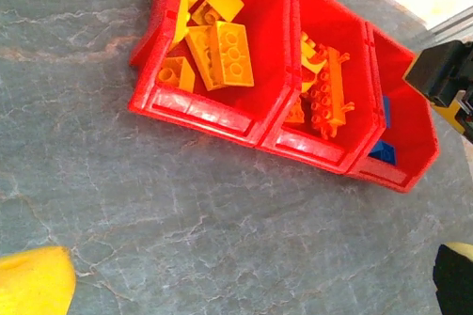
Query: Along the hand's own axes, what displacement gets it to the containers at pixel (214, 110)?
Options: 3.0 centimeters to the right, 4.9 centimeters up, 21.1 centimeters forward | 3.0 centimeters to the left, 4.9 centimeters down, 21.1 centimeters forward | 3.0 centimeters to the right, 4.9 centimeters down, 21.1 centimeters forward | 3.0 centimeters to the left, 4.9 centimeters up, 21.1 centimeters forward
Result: 3.0 centimeters to the left, 4.9 centimeters down, 21.1 centimeters forward
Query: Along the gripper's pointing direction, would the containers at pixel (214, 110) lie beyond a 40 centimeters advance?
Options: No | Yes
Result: No
